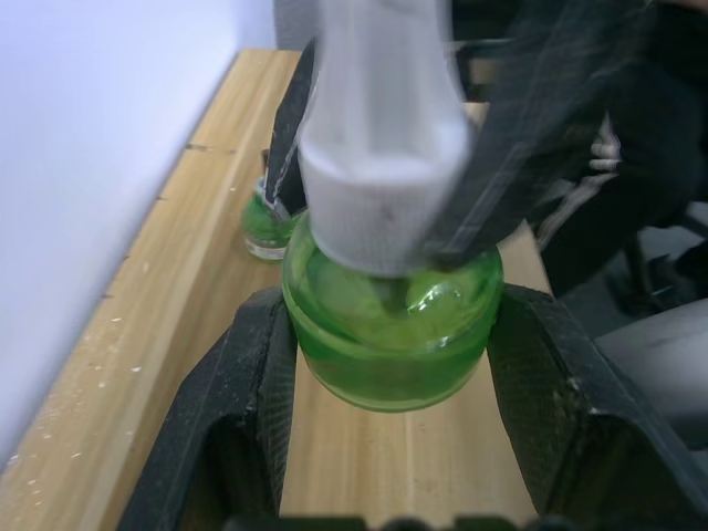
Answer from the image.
Prompt: dist the spot at pixel (304, 242) to the new green bottle near (389, 321)? A rough figure will do. Reply in plain English.
Response: The 3D distance between the spot at pixel (304, 242) and the new green bottle near (389, 321) comes to 2 centimetres.

Prompt: I wonder if the new green bottle near (389, 321) is further away from the camera than the spot at pixel (91, 450). Answer yes or no.
Response: no

Prompt: Compute the depth of the spot at pixel (496, 211) in camera coordinates. A rough figure will do. Reply in plain English.
Response: The distance from the camera to the spot at pixel (496, 211) is 6 centimetres.

Prompt: Camera-wise, the spot at pixel (148, 278) or the spot at pixel (101, 361), which is closer? Reply in plain English.
Response: Looking at the spot at pixel (148, 278) and the spot at pixel (101, 361), the camera sits closer to the spot at pixel (101, 361).

